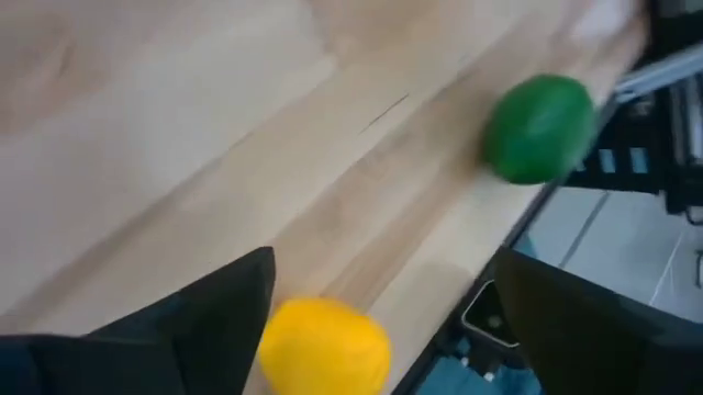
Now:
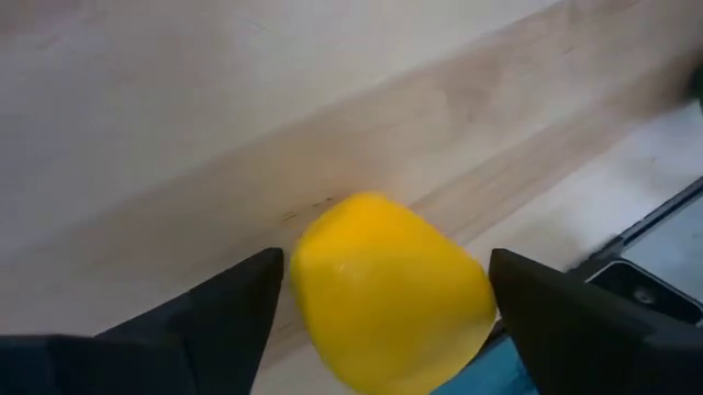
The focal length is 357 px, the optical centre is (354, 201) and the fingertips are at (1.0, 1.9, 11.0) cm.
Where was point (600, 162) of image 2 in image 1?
[450, 217]
